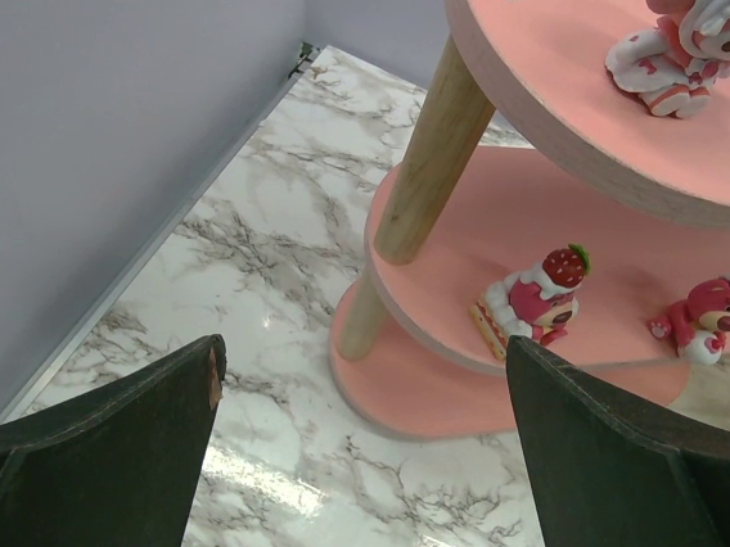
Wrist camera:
So how far is point (x=315, y=202) from point (x=638, y=322) (centimeters)? Answer: Approximately 35.8 cm
So how far is point (x=258, y=35) from point (x=665, y=90) (centimeters)? Answer: Approximately 53.7 cm
So how far is point (x=215, y=36) from point (x=356, y=152) (centimeters)? Answer: Approximately 20.0 cm
